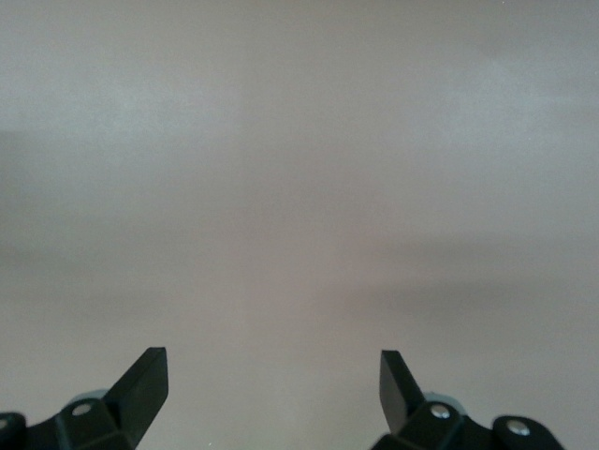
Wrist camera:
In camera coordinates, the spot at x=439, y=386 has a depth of 22 in.
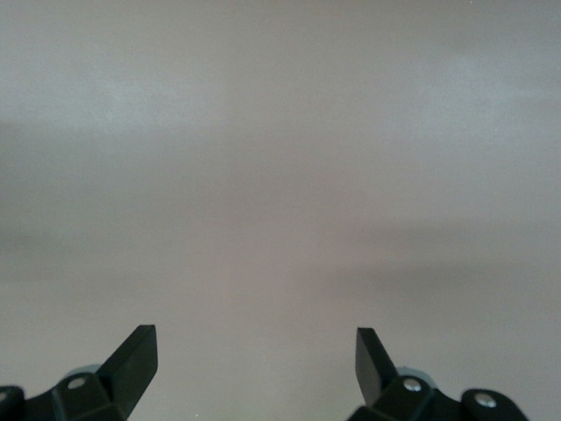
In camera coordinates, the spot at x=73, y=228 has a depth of 21 in.
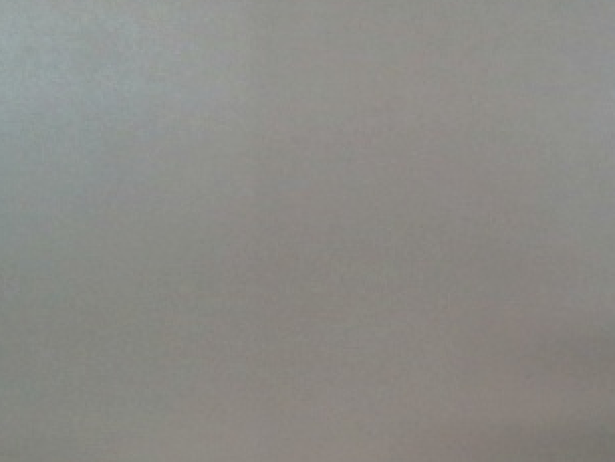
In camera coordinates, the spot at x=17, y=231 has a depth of 22 in.
